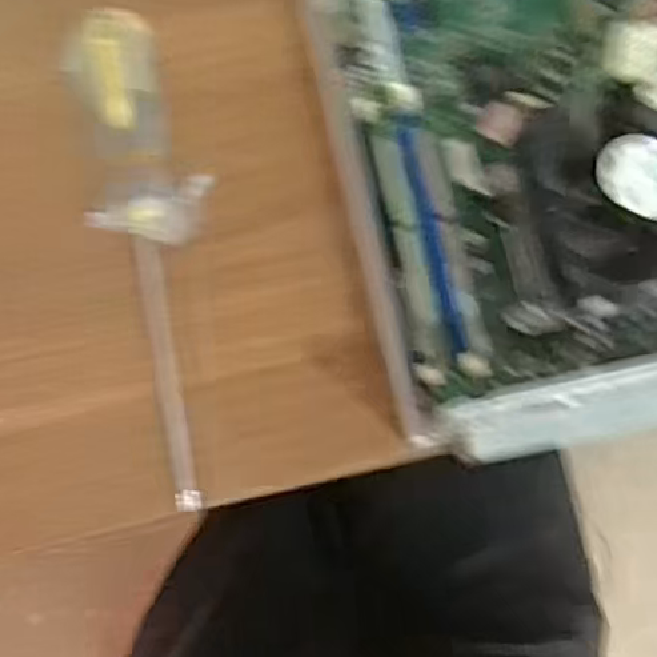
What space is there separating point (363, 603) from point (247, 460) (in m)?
0.131

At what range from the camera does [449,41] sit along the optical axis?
45.3 centimetres

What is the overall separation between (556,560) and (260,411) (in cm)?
20.9

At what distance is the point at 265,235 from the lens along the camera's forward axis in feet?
1.400

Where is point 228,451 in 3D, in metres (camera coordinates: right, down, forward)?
(-0.049, 0.060, 0.400)

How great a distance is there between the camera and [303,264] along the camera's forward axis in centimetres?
42.4

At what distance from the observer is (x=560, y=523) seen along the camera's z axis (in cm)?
49.5

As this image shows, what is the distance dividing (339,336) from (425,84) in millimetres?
146

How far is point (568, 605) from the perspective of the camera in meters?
0.485

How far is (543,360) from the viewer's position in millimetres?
410

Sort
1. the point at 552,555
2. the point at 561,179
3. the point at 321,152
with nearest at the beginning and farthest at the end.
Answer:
1. the point at 561,179
2. the point at 321,152
3. the point at 552,555

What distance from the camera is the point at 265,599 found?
0.476 meters

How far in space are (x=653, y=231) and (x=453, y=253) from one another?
0.099 m

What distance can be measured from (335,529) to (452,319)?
159 millimetres

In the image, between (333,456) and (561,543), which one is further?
(561,543)

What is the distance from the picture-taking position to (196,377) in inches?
15.85

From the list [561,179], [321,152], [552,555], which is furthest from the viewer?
[552,555]

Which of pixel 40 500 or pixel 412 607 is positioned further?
pixel 412 607

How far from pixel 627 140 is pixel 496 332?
0.107 m

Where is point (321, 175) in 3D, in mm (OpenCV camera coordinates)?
(-4, -80, 436)

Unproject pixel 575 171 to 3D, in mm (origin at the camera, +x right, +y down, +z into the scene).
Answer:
(107, -69, 367)

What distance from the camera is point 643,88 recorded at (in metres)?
0.351

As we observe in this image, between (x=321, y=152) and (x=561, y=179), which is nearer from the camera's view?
(x=561, y=179)
